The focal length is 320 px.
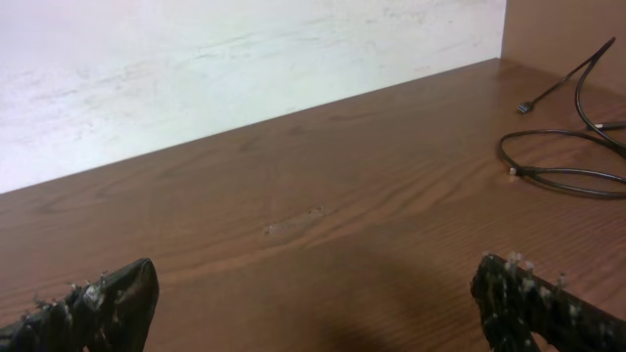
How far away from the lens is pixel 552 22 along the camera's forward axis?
53.9 centimetres

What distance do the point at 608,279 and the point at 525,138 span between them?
0.221m

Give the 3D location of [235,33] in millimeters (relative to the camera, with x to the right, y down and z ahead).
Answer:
(-125, -235, 527)

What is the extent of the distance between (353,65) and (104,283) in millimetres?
592

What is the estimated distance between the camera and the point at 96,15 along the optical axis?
18.58 inches

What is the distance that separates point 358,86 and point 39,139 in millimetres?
581

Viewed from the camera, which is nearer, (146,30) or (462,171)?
(462,171)

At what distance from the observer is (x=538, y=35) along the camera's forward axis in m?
0.569

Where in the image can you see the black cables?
[558, 170]

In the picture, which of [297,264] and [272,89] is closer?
[297,264]

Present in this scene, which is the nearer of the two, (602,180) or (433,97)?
(602,180)

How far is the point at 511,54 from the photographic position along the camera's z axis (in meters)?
0.637

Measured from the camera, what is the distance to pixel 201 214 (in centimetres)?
41.0

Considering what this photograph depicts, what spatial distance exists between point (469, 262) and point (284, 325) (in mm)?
171

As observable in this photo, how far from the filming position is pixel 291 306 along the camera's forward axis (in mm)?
278

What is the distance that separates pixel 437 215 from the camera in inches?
13.12

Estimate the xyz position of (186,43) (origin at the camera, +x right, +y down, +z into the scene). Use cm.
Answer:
(-20.3, -21.5, 51.8)

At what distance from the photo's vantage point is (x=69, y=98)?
0.522 metres
